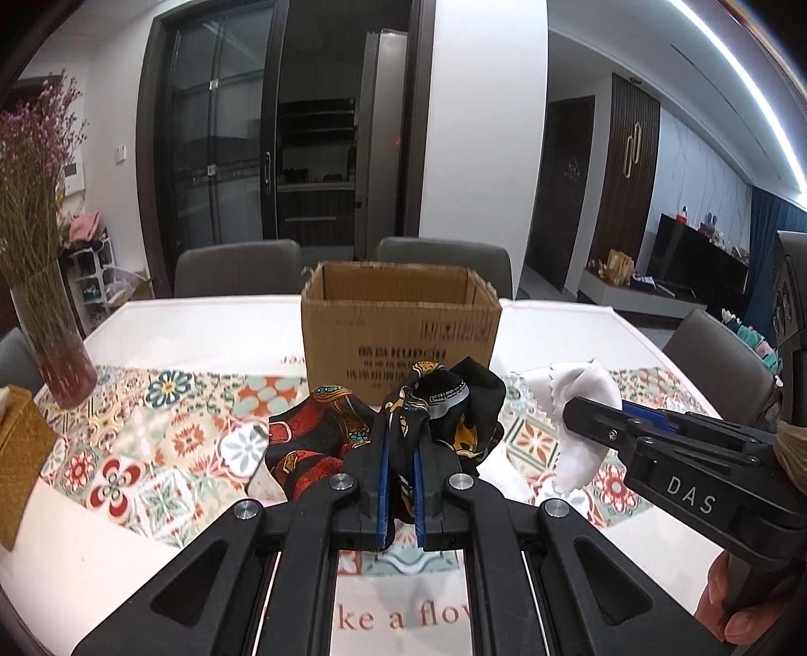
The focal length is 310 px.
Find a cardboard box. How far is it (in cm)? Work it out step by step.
Location: (373, 320)
Endpoints: (303, 333), (496, 333)
Size in the image = 496 - 303 = 193 px
True size ≈ 22.2 cm
Distance from the camera = focal length · true size / size in the image = 310 · 22.2 / 193 = 35.7 cm
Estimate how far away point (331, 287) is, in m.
0.460
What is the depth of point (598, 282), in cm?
215.5
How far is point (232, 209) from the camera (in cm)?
136.3
